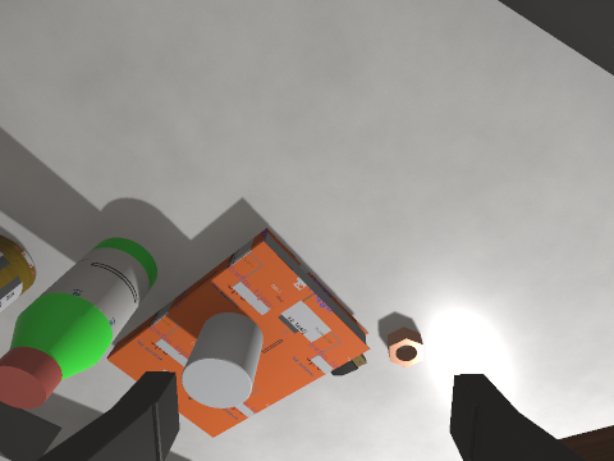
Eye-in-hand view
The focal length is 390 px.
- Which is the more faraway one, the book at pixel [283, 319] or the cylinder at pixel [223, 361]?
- The book
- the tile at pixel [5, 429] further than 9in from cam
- Yes
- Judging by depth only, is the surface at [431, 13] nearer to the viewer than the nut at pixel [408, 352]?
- Yes
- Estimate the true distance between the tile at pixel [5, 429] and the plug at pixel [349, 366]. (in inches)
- 13.7in
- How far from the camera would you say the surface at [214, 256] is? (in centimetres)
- 29.0cm
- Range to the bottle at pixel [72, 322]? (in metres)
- 0.217m
